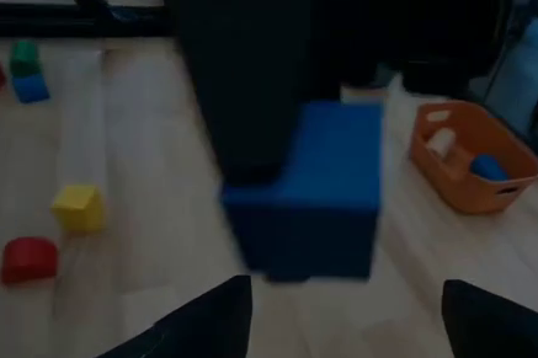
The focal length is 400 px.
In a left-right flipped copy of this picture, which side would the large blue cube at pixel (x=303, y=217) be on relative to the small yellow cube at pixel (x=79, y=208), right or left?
Left.
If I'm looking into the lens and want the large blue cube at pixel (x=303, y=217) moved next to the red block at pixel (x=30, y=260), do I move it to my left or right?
Right.
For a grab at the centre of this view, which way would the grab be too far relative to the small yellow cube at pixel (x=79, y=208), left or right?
Right.
